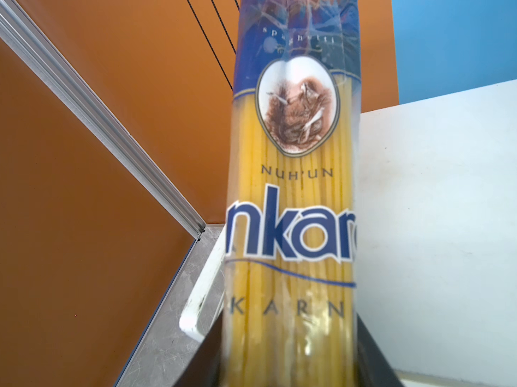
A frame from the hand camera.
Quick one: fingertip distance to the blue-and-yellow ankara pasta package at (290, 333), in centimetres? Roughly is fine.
4
